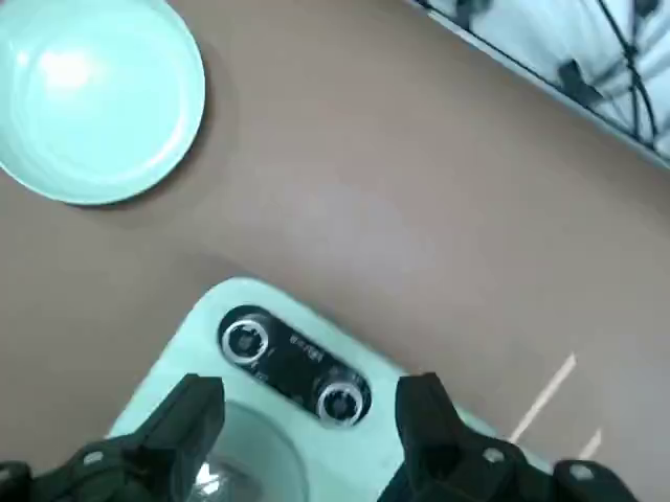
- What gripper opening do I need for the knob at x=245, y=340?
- 3 centimetres.
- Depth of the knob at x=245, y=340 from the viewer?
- 30 centimetres.
